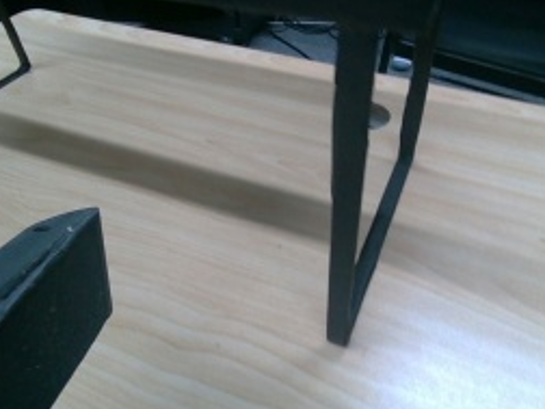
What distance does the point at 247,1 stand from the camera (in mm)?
154

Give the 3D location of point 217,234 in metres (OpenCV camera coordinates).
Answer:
(-0.040, 0.022, 0.347)

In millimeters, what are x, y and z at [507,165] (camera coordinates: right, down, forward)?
(197, -33, 386)

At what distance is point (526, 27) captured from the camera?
97.6 cm

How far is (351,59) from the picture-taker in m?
0.15

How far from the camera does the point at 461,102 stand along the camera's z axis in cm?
45.9

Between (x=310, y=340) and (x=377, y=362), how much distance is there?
0.04 m

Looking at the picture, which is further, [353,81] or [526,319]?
[526,319]

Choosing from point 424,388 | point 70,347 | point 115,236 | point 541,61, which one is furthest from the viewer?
point 541,61

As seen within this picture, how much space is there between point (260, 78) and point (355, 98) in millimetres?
362

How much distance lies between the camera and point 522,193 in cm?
36.1

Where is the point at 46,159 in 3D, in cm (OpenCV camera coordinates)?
(-20.0, -4.1, 42.1)

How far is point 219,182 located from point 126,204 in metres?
0.07

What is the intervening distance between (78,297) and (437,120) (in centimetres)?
41.7

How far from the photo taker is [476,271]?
312 millimetres

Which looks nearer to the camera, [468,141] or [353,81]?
[353,81]

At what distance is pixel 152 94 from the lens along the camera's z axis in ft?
1.62

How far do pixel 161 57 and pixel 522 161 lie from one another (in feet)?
1.32

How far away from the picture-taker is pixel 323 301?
30.2 cm

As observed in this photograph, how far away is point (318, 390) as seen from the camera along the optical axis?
260mm

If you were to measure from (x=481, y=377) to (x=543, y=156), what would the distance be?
22.3 centimetres

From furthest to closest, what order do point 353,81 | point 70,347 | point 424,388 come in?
point 424,388 > point 353,81 > point 70,347
